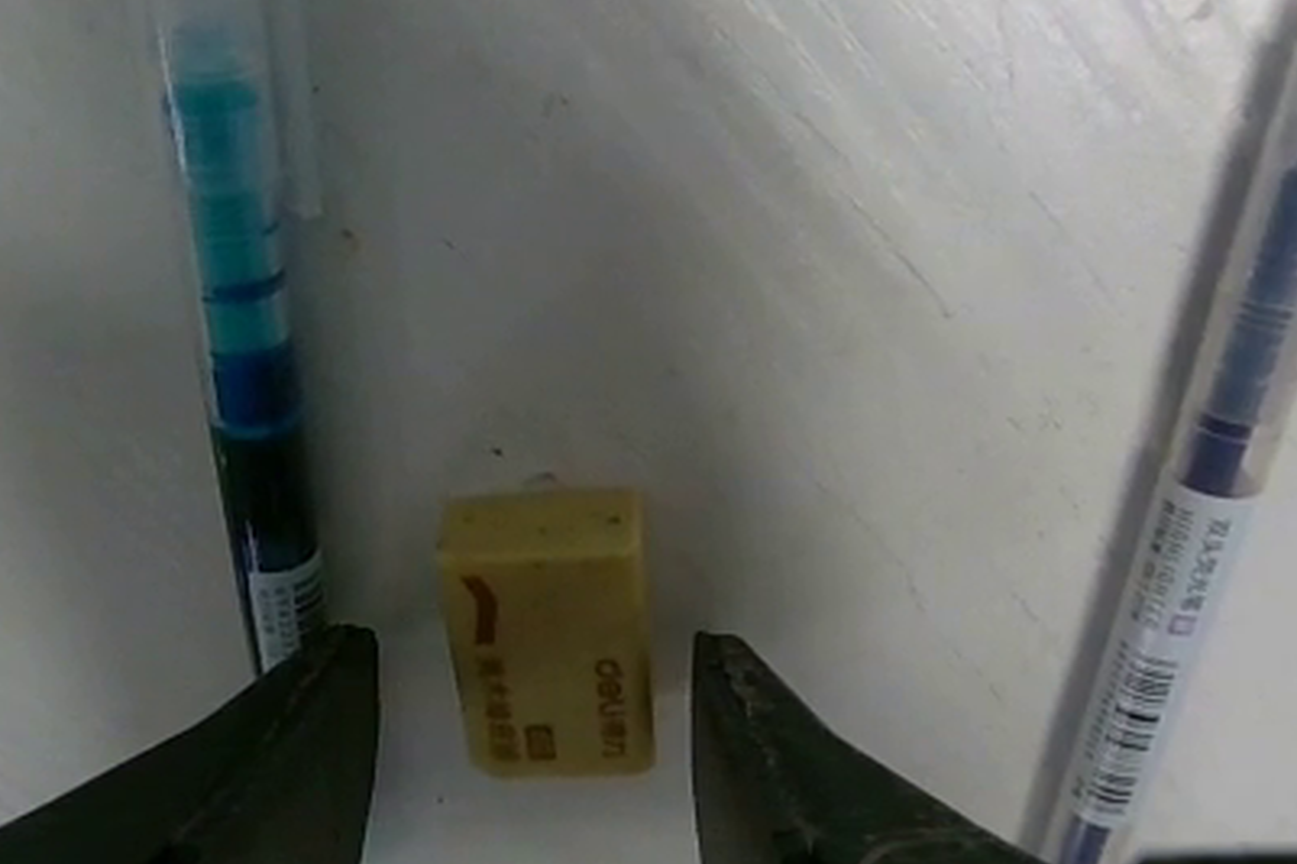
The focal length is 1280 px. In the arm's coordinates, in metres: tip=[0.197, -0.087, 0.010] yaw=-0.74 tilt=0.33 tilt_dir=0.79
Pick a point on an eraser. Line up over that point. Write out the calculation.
Eraser: pixel (541, 629)
Spot straight below the gripper: (528, 659)
Gap right in the image ≈ 0.002 m
Gap up in the image ≈ 0.008 m
Image right, in the arm's axes = (cos(yaw), sin(yaw)) = (cos(-0.74), sin(-0.74)) = (0.738, -0.674)
Image up, in the arm's axes = (-sin(yaw), cos(yaw)) = (0.674, 0.738)
Move = gap right × image right + gap up × image up = 0.002 × (0.738, -0.674) + 0.008 × (0.674, 0.738) = (0.007, 0.005) m
Goal = tip + move = (0.197, -0.087) + (0.007, 0.005) = (0.204, -0.082) m
Length of the move = √(0.007² + 0.005²) = 0.009 m
Lined up before moving (within 0.02 m)? 0.009 < 0.02, so yes
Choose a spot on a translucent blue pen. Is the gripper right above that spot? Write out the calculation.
Translucent blue pen: pixel (247, 279)
Spot straight below the gripper: (528, 659)
Gap right in the image ≈ -0.025 m
Gap up in the image ≈ 0.049 m
Image right, in the arm's axes = (cos(yaw), sin(yaw)) = (cos(-0.74), sin(-0.74)) = (0.738, -0.674)
Image up, in the arm's axes = (-sin(yaw), cos(yaw)) = (0.674, 0.738)
Move = gap right × image right + gap up × image up = -0.025 × (0.738, -0.674) + 0.049 × (0.674, 0.738) = (0.015, 0.053) m
Goal = tip + move = (0.197, -0.087) + (0.015, 0.053) = (0.212, -0.034) m
Length of the move = √(0.015² + 0.053²) = 0.055 m
Lined up (within 0.02 m)? 0.055 ≥ 0.02, so no
